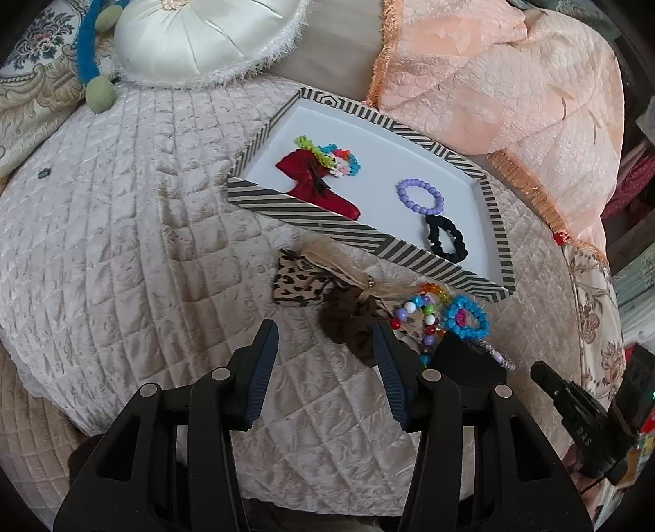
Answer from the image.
[request] The spot at pixel (116, 239) is how far from the camera? Give it in cm. No need to be exact. Tell me briefly.
[reply] Looks like 17 cm.
[request] Estimate how far from the lens the spot at pixel (396, 135) is. Give it in cm. No need to be exact. Tell me briefly.
[reply] Close to 34 cm.
[request] Compute the depth of the spot at pixel (365, 450) in camera coordinates. Give it in cm. No need to be exact. Tell me briefly.
[reply] I'd estimate 16 cm.
